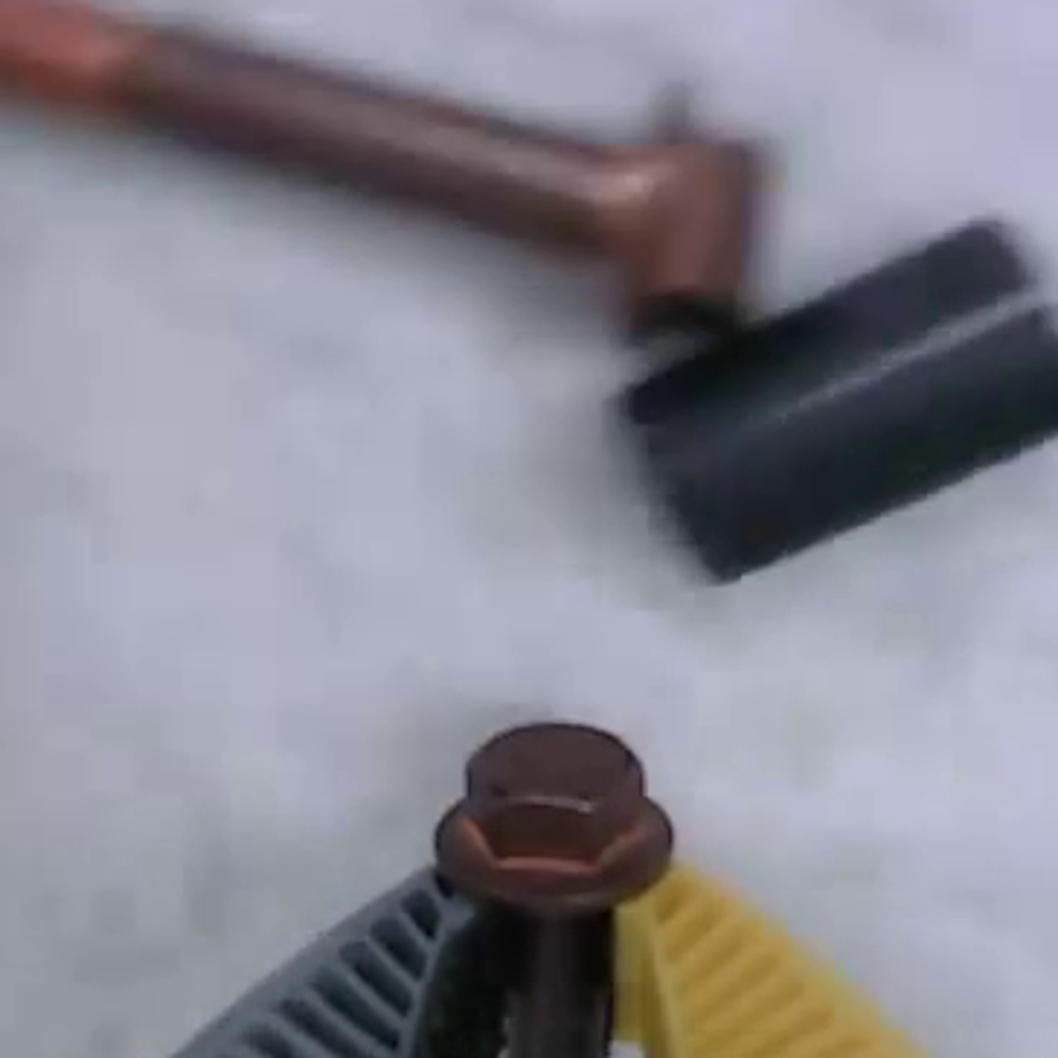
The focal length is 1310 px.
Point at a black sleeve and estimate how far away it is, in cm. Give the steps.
Pixel: (850, 440)
Endpoints: (660, 493), (1056, 309)
Apparent span = sqrt((1056 - 660)^2 + (493 - 309)^2) = 437 px
Physical span: about 3.8 cm
Distance = focal length * physical span / apparent span = 1310 * 3.8 / 437 = 11.4 cm
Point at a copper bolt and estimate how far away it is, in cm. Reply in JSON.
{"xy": [550, 821], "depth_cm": 11.8}
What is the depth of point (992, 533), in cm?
13.3
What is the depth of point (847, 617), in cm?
13.7
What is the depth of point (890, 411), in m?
0.12
